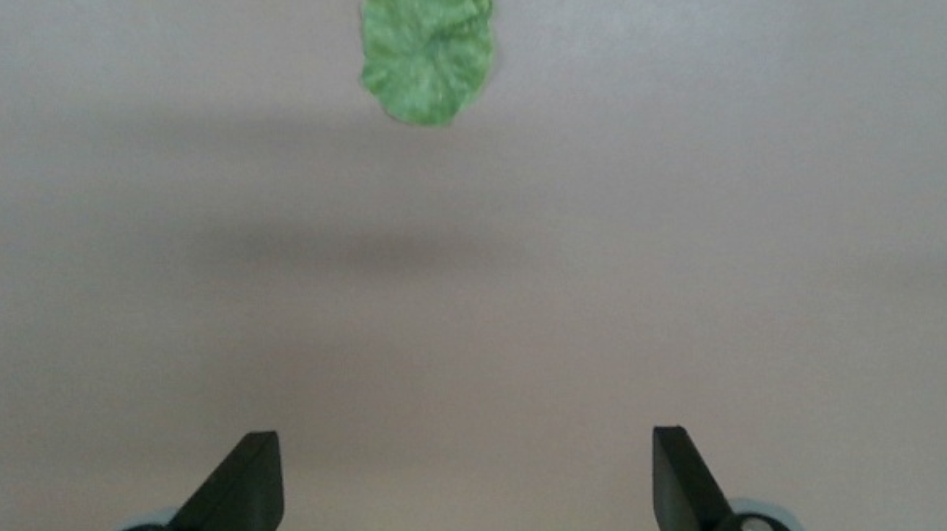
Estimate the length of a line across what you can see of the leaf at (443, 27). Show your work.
True size ≈ 9.7 cm
Opposite edges: (362, 27), (488, 27)
Apparent size = 488 − 362 = 126 px
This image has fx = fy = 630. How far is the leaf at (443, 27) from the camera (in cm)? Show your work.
Distance from the camera = focal length × true size / apparent size = 630 × 9.7 / 126 = 48.5 cm
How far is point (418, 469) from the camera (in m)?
0.585
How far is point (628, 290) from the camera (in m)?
0.543
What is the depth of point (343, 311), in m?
0.546
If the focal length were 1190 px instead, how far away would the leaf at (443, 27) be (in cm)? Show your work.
Distance from the camera = focal length × true size / apparent size = 1190 × 9.7 / 126 = 91.6 cm
